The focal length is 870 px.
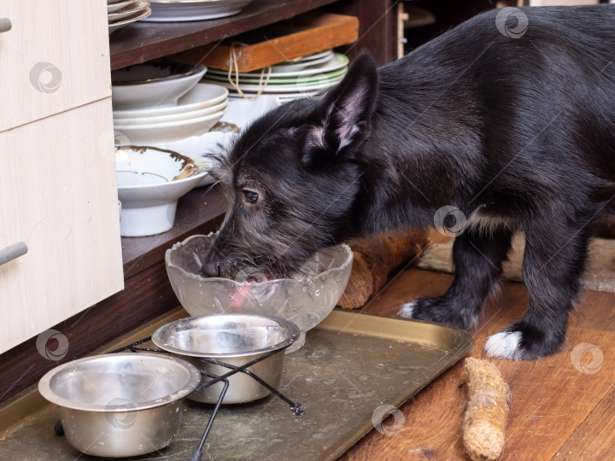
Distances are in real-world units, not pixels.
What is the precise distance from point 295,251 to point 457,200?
41cm

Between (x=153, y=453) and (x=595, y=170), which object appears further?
(x=595, y=170)

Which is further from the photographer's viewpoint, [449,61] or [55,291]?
[449,61]

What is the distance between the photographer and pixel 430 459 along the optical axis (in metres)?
1.72

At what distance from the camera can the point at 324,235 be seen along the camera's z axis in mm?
2081

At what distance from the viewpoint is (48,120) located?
1680 mm

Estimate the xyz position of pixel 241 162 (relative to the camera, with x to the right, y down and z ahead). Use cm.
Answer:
(-16, -16, 203)

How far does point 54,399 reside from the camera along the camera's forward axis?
1519mm

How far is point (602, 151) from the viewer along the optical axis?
2128 millimetres

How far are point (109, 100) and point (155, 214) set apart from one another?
1.59 ft

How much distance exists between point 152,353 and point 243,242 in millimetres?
339

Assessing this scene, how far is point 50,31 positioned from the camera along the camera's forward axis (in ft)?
5.38

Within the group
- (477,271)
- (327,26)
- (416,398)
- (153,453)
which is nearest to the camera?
(153,453)

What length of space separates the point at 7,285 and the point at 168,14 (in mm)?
1035

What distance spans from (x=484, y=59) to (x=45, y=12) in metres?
1.01

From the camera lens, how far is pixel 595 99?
2.10m

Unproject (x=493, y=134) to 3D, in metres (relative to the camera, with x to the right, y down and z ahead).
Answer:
(0.43, -0.22, 2.01)

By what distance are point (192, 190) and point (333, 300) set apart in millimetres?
729

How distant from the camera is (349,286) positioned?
246 cm

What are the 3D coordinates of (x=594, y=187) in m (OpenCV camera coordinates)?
(0.69, -0.10, 2.09)

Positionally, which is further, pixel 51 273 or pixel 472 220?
pixel 472 220

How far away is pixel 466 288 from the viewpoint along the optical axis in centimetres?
243

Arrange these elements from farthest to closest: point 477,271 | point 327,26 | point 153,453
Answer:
point 327,26, point 477,271, point 153,453
